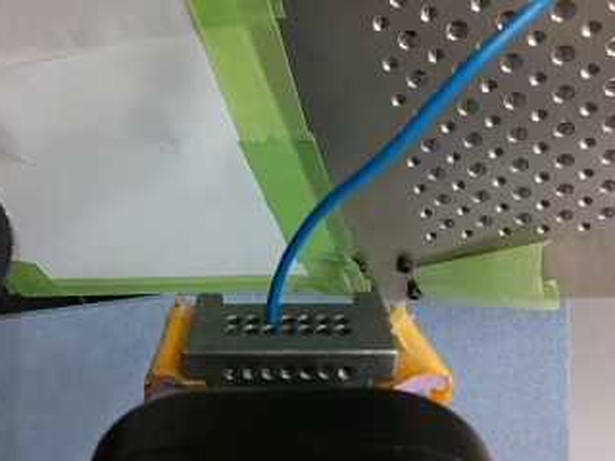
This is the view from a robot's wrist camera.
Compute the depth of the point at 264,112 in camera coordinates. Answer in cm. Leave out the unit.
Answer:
30.4
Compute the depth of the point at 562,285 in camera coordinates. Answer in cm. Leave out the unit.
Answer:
36.7
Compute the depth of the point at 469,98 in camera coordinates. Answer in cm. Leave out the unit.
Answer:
27.5
